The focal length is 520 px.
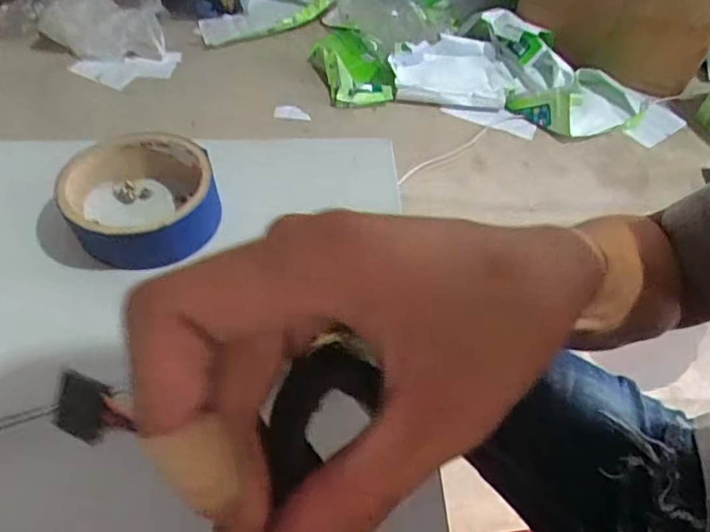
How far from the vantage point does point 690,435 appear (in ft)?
1.459

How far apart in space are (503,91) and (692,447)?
1.630m

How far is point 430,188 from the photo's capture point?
146.1 centimetres

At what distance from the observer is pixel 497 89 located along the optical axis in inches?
72.42

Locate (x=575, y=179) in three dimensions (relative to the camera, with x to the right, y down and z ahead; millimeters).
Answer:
(690, -272, 1621)

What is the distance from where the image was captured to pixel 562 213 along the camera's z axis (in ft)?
4.900

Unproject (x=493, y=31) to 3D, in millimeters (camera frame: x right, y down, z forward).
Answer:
(540, -913, 2034)

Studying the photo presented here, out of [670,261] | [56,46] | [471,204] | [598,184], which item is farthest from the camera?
[56,46]

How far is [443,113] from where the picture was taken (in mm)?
1795

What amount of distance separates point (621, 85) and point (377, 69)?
0.880 m

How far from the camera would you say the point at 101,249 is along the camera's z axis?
318 mm

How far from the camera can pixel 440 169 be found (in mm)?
1516

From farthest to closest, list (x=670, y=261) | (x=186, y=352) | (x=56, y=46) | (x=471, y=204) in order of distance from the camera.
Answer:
(x=56, y=46) > (x=471, y=204) > (x=670, y=261) > (x=186, y=352)

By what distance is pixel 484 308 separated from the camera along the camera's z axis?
13.1 cm

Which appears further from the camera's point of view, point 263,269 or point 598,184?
point 598,184

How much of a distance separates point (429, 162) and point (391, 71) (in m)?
0.487

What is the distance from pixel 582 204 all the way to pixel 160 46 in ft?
4.861

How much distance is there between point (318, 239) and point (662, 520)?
0.435 meters

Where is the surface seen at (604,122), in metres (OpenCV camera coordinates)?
(0.857, -0.493, 1.777)

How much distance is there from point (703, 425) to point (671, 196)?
144.5cm

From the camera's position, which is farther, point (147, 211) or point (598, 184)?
point (598, 184)

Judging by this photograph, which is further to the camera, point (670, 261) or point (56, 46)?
point (56, 46)

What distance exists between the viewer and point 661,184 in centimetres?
168.0
